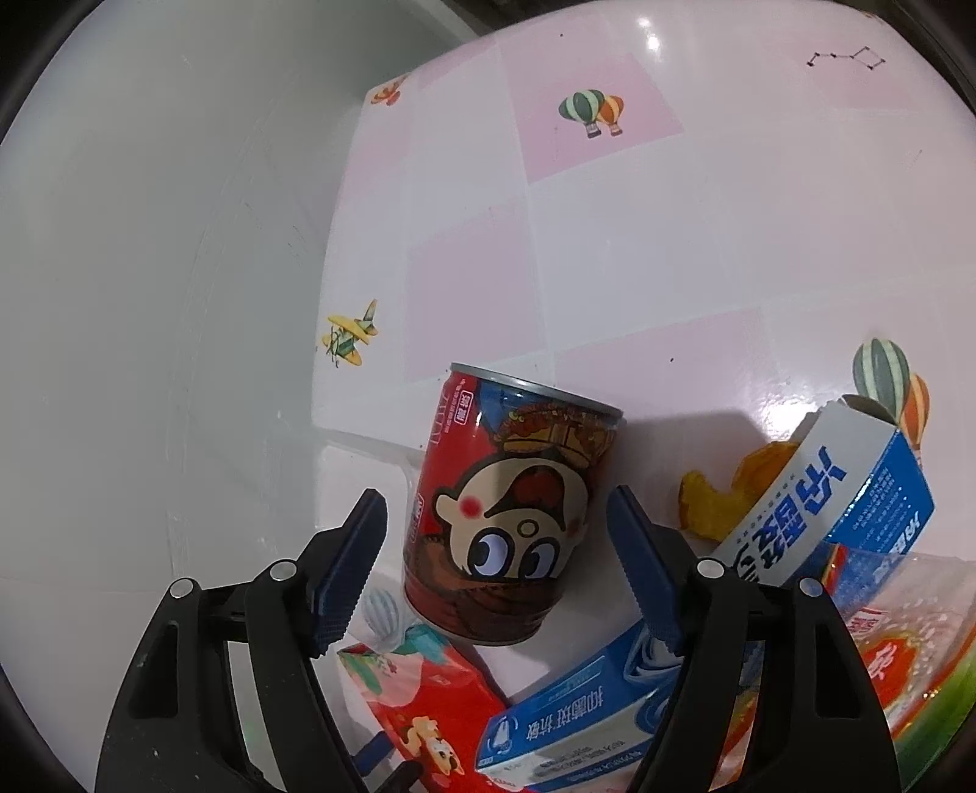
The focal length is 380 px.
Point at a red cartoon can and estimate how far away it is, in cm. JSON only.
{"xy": [516, 452], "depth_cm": 8.9}
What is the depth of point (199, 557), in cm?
19.3
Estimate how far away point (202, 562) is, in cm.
19.3
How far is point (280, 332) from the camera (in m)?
0.274
